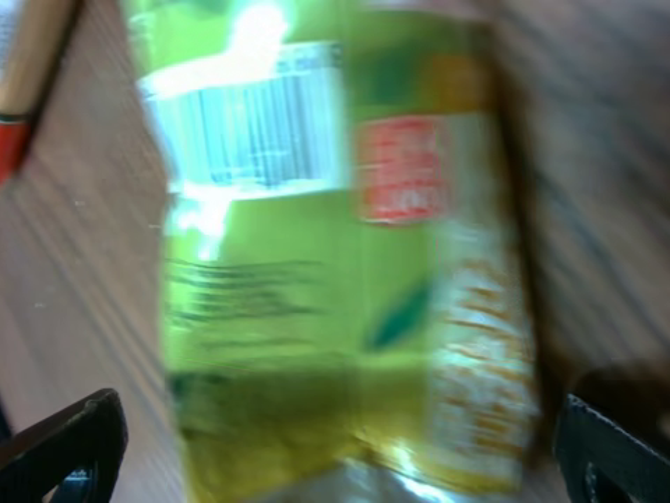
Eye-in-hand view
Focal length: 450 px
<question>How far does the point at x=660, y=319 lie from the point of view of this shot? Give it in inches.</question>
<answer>3.3 inches</answer>
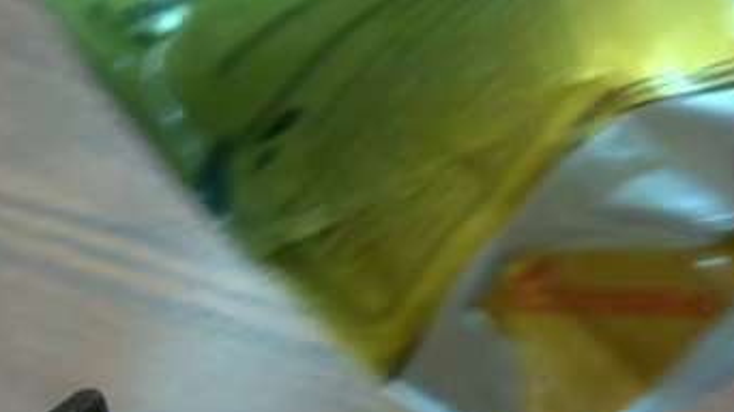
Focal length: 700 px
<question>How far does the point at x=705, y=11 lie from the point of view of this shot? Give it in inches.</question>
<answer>3.4 inches</answer>
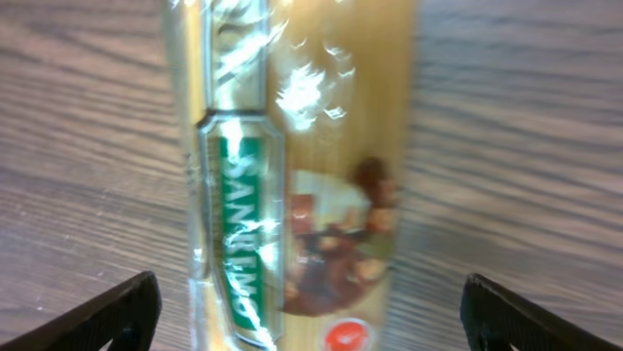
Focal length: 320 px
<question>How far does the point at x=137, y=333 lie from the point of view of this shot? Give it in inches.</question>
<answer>3.3 inches</answer>
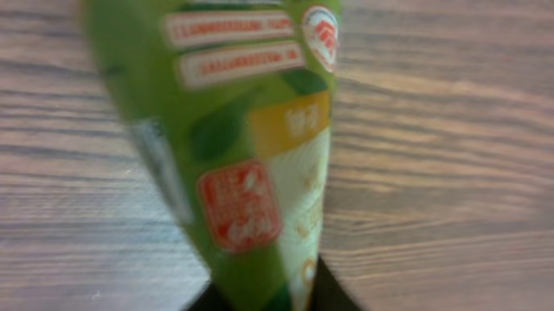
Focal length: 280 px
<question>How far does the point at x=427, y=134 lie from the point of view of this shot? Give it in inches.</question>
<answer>5.2 inches</answer>
